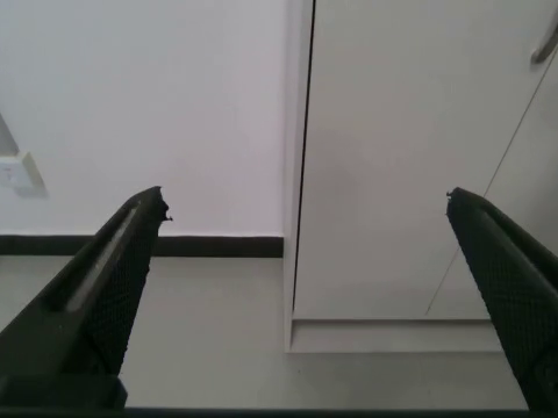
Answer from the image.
the point at (155, 85) z distance from camera: 0.621 m
d(the point at (355, 192), the point at (155, 85)): 0.387 m
camera depth of the point at (267, 181): 0.745 m
true distance the point at (267, 181) to the point at (307, 124): 0.366 m
